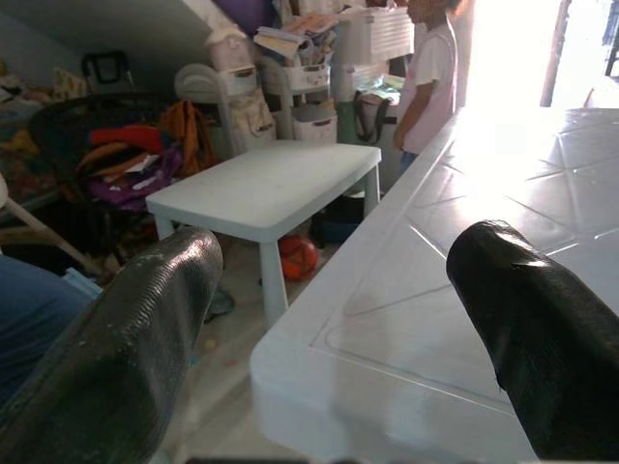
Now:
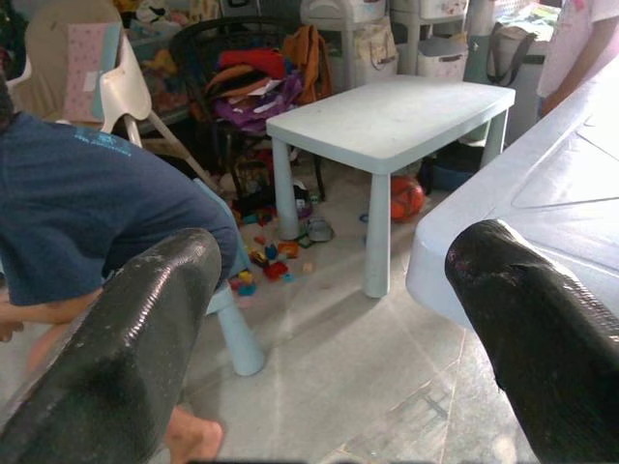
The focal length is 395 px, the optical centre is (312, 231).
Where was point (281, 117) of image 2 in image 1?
[162, 193]
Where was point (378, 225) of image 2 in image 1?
[272, 292]
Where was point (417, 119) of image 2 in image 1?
[297, 183]
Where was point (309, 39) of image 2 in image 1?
[184, 113]
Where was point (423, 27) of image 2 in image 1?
[295, 97]
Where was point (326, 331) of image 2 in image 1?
[235, 411]
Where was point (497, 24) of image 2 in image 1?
[357, 92]
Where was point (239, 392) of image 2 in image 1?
out of view
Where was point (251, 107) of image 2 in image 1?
[130, 184]
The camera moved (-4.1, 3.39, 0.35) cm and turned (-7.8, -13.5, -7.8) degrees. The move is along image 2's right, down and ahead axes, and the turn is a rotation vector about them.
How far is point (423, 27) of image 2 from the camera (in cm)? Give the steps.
Match in image 1: (295, 97)
Lens distortion: small
Without the rotation = (295, 97) rotated by (7.8, 13.5, 7.8) degrees = (415, 35)
Disparity in x = 415 - 423 = -8 px, too small to triangulate
Depth by eye ≈ 156.4 cm
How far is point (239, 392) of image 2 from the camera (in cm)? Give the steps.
Match in image 1: out of view, so can't triangulate
Depth by eye ≈ 94.4 cm
